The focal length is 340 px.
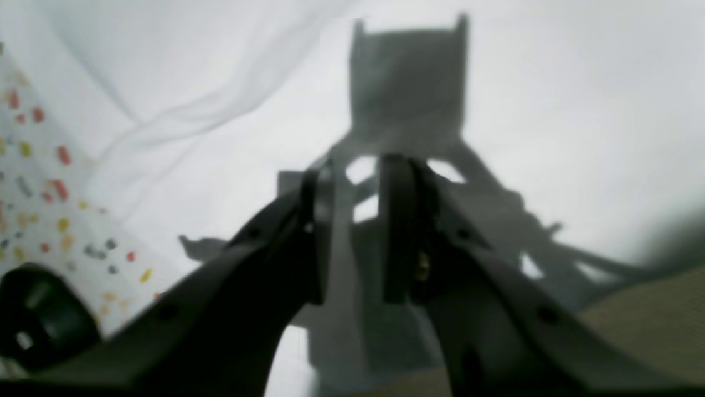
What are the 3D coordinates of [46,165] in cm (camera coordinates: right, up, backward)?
(-19.3, 2.0, -22.1)

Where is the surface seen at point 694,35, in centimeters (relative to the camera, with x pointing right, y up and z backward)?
(10.2, 4.9, -9.6)

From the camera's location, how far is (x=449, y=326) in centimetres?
8.5

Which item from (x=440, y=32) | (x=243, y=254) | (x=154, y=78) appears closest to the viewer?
(x=243, y=254)

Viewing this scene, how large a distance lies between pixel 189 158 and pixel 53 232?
6.20 inches

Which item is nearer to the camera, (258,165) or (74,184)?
(258,165)

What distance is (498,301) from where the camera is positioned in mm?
64

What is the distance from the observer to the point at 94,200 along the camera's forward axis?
0.210m

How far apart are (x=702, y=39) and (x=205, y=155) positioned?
0.188 metres

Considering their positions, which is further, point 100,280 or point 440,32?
point 100,280

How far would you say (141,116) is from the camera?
0.171 meters

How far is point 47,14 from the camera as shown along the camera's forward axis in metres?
0.175

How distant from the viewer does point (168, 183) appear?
17.9 cm

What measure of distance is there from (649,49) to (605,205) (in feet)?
0.167

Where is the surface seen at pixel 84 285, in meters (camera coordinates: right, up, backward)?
(-0.193, -0.063, -0.250)

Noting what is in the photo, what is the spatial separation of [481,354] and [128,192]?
0.200m

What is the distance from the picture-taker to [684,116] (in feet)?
0.338

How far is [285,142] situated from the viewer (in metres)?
0.146

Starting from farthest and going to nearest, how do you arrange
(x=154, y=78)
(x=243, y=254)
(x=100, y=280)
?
(x=100, y=280) > (x=154, y=78) > (x=243, y=254)

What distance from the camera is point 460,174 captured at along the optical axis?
0.129 meters

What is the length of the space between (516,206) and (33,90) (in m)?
0.263

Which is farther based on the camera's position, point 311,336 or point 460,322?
point 311,336

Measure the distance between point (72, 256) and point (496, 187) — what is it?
28.1 cm
